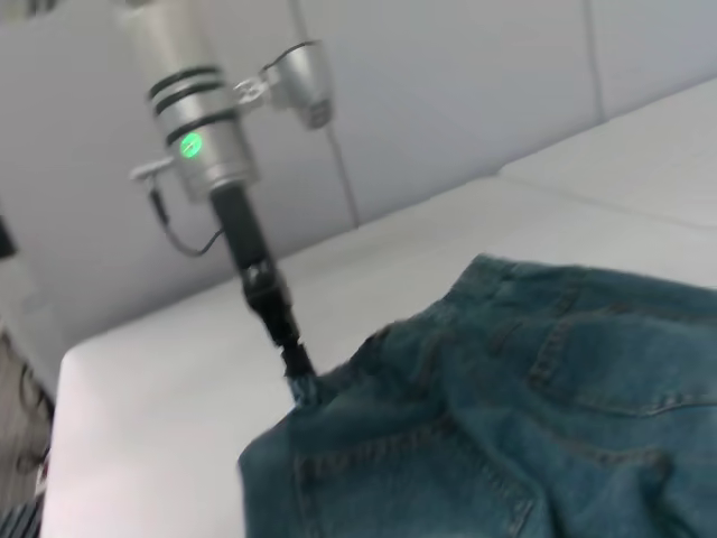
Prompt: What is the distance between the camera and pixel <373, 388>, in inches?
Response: about 19.8 in

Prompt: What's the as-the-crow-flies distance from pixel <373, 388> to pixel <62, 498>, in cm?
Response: about 25.1 cm

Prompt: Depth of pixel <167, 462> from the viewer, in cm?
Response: about 51.9 cm

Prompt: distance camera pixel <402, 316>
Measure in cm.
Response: about 62.0 cm

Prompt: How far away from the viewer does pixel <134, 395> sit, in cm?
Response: about 64.1 cm

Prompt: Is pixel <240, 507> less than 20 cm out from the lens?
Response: nope

